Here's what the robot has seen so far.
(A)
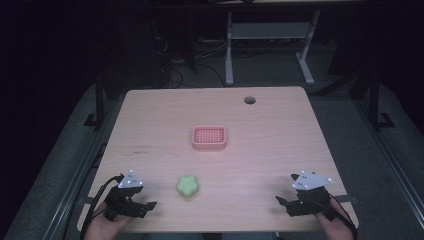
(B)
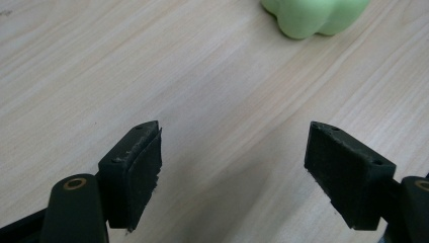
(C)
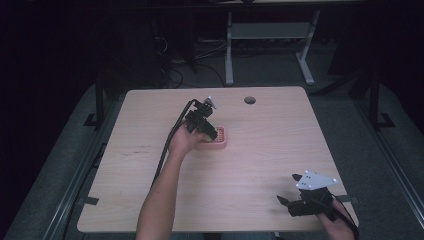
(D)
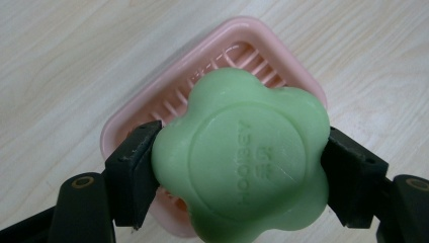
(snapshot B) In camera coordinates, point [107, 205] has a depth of 6.8 centimetres.
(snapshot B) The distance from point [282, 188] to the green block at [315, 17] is 9.9 centimetres.
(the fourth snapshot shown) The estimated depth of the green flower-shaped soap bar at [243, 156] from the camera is 7.0 centimetres.
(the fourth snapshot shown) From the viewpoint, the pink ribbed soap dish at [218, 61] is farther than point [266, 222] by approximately 7.0 centimetres.
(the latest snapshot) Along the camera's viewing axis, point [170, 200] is 12.4 centimetres out.
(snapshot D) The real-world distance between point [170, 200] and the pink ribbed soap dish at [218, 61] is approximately 9.1 centimetres.
